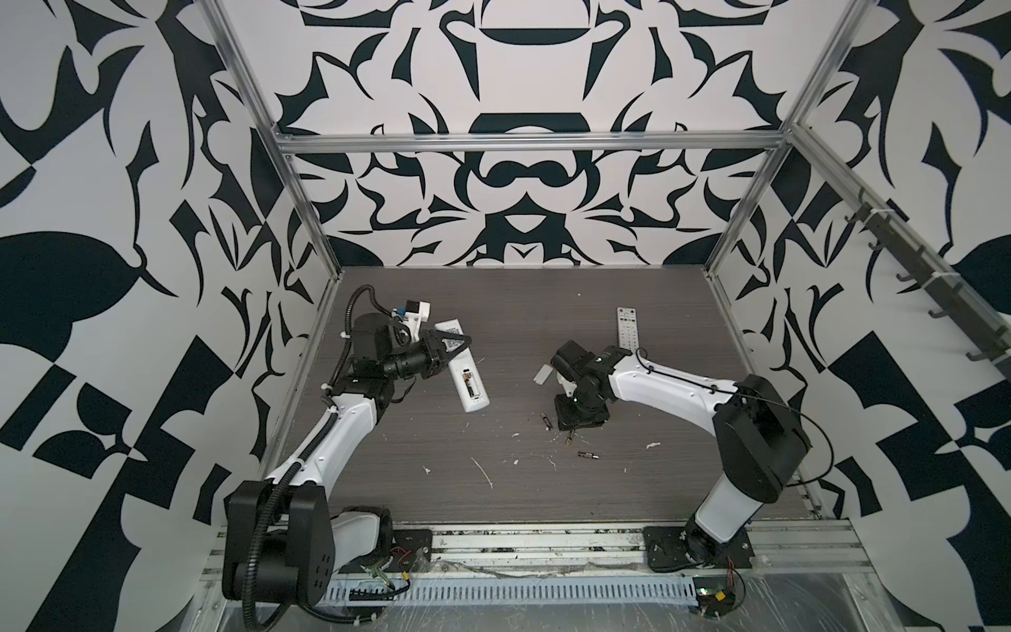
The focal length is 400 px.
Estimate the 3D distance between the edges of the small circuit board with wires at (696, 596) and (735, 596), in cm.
6.9
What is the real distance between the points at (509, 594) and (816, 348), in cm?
80.4
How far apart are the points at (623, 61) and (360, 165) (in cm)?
66.0
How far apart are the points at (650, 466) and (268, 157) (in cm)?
113.3
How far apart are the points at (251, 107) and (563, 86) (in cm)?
67.8
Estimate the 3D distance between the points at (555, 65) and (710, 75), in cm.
33.5
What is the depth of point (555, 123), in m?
0.94
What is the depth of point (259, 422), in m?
0.91
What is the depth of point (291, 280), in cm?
105.6
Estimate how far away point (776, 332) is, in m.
1.00
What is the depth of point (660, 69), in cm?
84.8
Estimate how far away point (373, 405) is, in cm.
60.3
